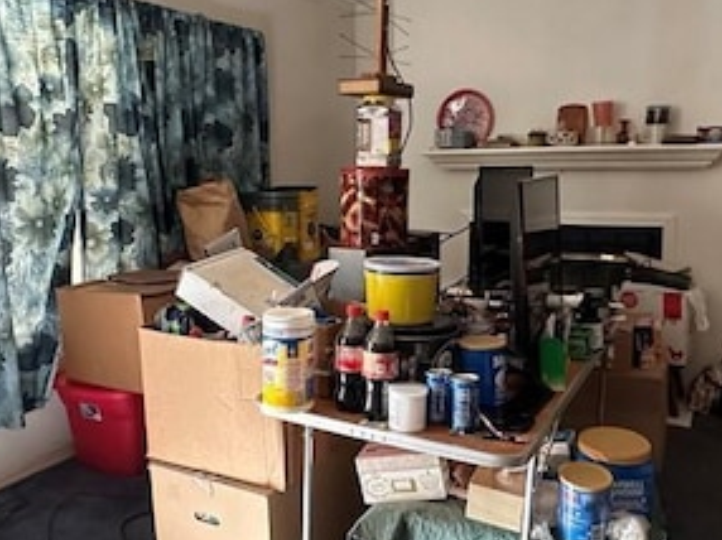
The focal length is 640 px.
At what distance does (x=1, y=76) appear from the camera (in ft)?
7.72

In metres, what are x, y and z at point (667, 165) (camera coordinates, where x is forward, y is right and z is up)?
(3.12, 1.50, 0.51)

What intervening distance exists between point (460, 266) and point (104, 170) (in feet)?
6.70

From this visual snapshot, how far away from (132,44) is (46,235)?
918mm

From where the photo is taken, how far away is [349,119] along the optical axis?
15.2 ft

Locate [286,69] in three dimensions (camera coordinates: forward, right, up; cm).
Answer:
(397, -46, 124)

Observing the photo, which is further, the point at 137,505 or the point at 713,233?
the point at 713,233

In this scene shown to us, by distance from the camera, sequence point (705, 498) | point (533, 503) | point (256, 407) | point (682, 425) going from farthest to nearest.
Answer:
1. point (682, 425)
2. point (705, 498)
3. point (256, 407)
4. point (533, 503)

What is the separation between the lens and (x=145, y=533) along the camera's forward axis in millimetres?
2171

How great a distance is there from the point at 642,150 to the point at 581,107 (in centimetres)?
43

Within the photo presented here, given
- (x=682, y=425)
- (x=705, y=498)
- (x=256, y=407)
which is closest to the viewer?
(x=256, y=407)

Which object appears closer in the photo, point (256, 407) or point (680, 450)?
point (256, 407)

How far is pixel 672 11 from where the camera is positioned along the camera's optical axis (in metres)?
3.07

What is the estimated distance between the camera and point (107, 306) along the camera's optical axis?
2494mm

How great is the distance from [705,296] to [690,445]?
79 cm

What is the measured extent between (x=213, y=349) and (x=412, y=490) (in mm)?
596

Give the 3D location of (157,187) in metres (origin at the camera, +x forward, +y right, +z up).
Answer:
(3.00, -0.95, 0.38)

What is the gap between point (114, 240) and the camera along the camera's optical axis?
9.17ft

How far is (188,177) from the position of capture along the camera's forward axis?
3.22 metres

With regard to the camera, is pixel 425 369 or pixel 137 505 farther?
pixel 137 505

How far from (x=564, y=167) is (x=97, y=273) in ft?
7.79

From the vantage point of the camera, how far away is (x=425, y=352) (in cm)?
138

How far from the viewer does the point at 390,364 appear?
1.32 meters
